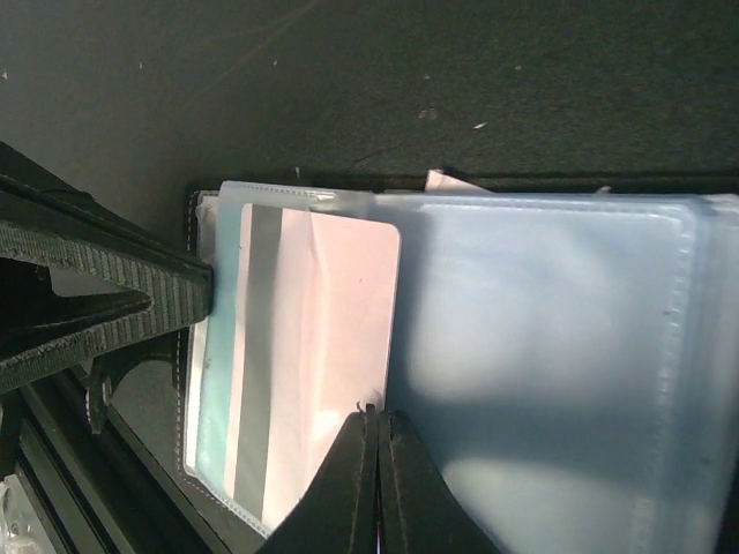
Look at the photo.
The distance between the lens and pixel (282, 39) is 0.127 meters.
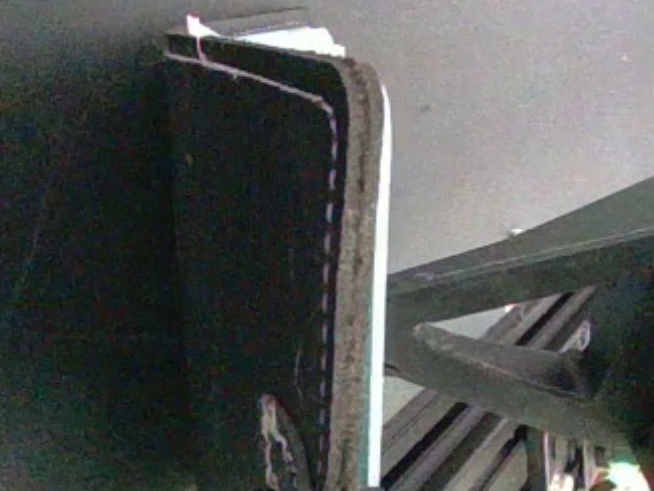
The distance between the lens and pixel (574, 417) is 0.174 meters.
